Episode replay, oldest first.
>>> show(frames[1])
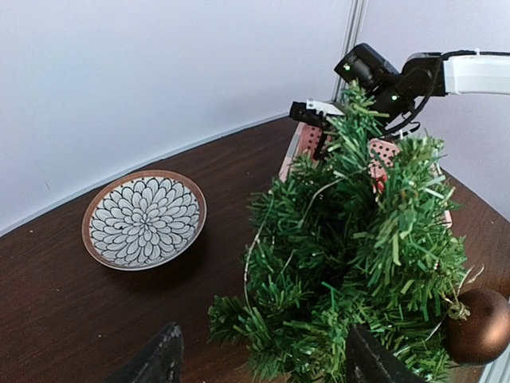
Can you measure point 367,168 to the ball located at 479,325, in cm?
11.1 cm.
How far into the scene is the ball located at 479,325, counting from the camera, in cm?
10.0 cm.
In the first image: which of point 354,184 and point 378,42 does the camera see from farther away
Point 378,42.
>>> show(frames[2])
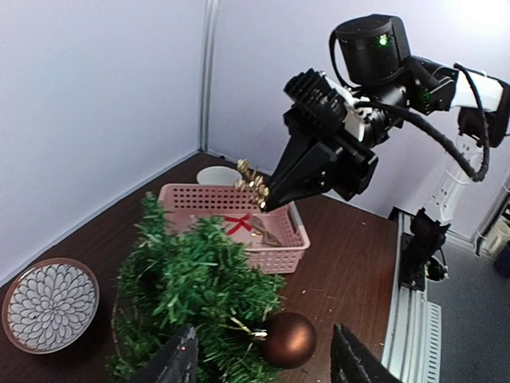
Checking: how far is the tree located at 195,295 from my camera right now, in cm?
17.6 cm.
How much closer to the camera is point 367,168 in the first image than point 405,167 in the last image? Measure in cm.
56.6 cm.
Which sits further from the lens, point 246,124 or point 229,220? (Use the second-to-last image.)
Point 246,124.
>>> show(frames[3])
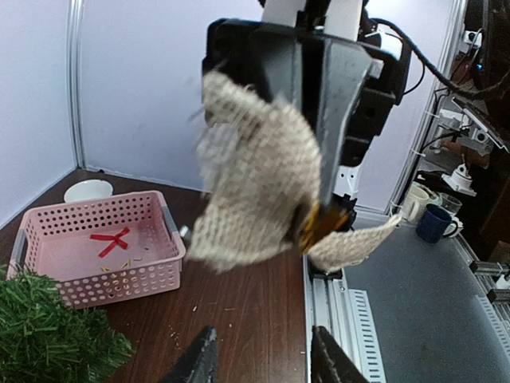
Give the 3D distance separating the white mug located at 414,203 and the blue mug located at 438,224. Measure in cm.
10.3 cm.
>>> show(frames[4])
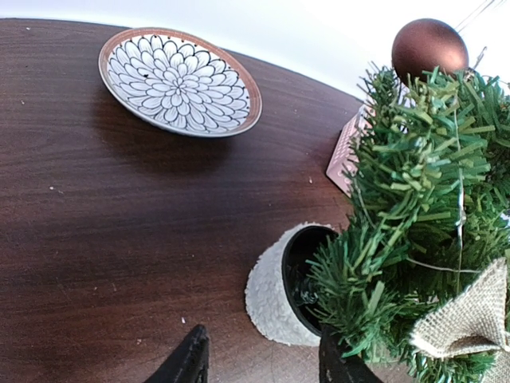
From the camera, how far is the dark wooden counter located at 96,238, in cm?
18.0 cm.
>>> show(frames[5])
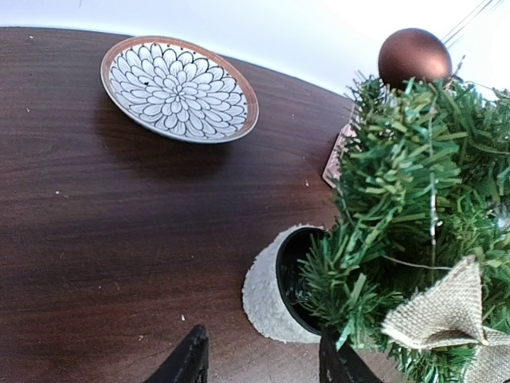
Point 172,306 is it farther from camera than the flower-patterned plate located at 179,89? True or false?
False.
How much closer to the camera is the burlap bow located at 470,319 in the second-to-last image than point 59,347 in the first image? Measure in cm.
19.3 cm.
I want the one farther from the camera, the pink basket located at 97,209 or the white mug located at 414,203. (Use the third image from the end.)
The white mug.
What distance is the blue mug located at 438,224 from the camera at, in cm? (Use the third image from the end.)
63.1 cm.
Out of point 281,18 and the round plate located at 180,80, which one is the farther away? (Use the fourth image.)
Point 281,18.
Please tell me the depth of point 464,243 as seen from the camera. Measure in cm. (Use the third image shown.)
68.7 cm.
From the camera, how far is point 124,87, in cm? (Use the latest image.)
26.5 cm.
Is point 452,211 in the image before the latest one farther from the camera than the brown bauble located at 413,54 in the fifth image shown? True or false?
False.
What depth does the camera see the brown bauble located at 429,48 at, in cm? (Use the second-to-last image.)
10.7 cm.
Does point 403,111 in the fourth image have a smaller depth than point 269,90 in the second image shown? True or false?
True.
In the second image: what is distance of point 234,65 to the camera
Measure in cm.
79.1 cm.
